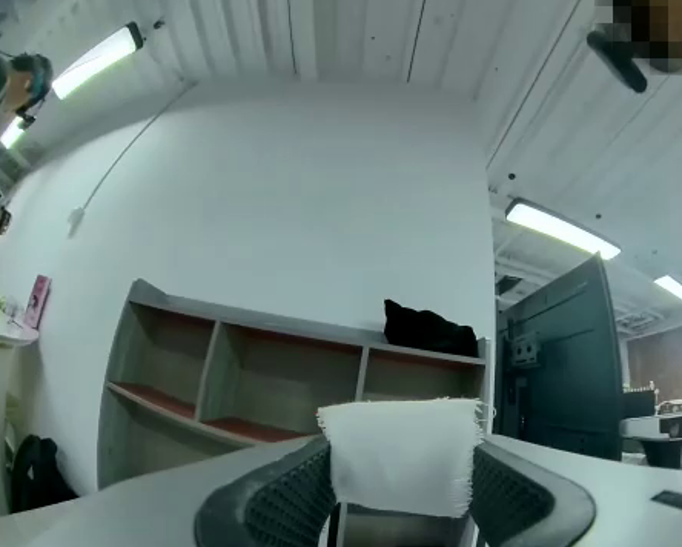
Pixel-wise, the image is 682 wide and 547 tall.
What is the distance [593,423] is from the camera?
0.320m

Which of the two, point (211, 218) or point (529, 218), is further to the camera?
point (529, 218)

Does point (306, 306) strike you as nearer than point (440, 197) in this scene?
Yes

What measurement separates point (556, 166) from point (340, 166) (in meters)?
1.673

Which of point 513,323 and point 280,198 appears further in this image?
point 513,323

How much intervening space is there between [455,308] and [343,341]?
0.337m

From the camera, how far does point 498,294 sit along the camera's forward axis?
104.5 cm

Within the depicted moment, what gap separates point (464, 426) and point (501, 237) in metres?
2.505

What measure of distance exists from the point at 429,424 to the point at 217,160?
1.147m

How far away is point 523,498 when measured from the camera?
3.9 centimetres

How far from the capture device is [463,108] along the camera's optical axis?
1.107 meters

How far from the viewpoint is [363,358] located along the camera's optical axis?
40.7 centimetres

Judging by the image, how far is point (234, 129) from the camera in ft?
3.395

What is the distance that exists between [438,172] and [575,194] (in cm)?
162.7

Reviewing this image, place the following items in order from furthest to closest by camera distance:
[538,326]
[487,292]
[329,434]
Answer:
[538,326] → [487,292] → [329,434]

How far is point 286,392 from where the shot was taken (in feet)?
1.668

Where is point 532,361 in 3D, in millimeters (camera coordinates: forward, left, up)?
(615, -696, -306)

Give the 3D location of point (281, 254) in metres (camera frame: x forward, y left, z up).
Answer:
(0.679, 0.168, 0.056)

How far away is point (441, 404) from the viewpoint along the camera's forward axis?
0.288 ft

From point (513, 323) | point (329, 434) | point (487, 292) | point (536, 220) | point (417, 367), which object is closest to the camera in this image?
point (329, 434)

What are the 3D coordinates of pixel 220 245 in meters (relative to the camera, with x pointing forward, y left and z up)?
(0.717, 0.372, 0.095)

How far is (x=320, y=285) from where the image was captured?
62.4cm

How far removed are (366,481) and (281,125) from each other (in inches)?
48.66
